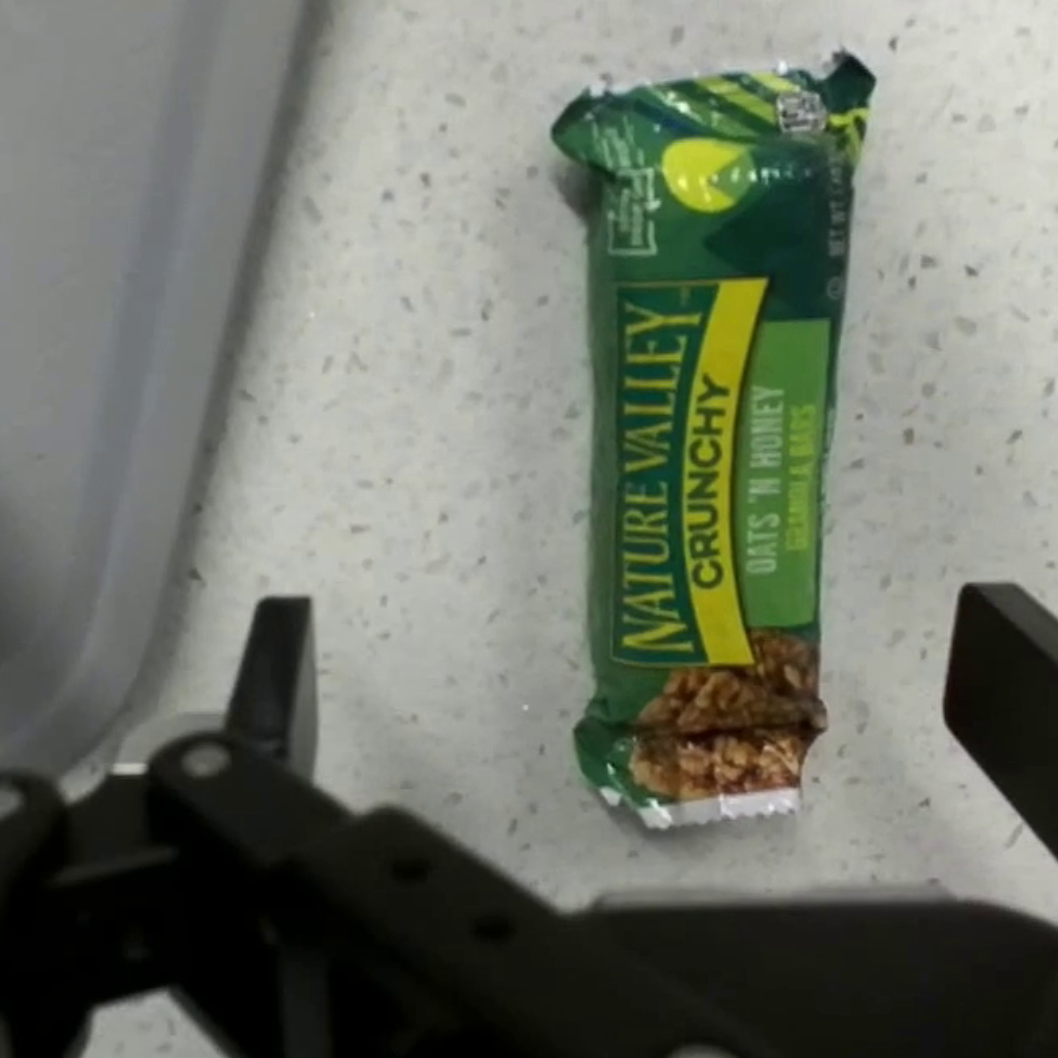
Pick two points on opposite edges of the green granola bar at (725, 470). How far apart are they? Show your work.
True size ≈ 12.6 cm
Edges: (711, 76), (739, 815)
Size in pixels = √((739 − 711)² + (815 − 76)²) = 740 px
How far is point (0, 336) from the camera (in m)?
0.21
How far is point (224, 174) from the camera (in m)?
0.19
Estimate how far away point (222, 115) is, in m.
0.18
